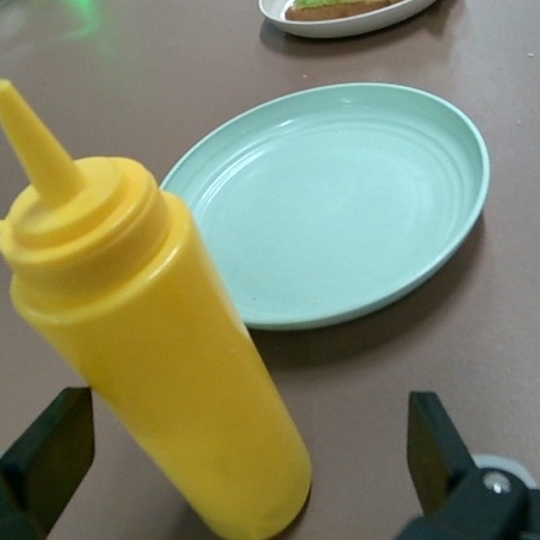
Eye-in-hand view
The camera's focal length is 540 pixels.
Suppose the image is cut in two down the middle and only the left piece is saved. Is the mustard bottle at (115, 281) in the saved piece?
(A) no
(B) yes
(B) yes

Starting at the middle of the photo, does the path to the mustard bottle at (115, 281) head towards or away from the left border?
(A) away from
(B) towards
(B) towards

